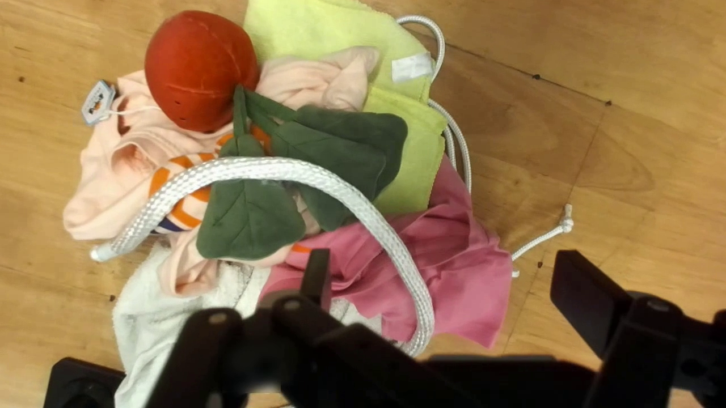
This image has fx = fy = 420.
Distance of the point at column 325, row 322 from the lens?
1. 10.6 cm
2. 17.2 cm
1
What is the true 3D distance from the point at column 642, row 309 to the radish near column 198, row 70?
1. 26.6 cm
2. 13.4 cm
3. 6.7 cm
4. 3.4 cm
1
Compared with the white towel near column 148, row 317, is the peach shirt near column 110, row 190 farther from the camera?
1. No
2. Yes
1
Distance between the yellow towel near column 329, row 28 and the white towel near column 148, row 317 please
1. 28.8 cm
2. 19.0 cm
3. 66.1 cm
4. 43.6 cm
1
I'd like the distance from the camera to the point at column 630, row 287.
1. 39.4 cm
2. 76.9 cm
1
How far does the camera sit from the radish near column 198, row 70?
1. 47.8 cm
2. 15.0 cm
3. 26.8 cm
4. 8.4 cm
3
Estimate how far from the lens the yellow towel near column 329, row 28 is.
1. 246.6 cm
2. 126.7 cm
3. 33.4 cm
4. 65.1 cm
3
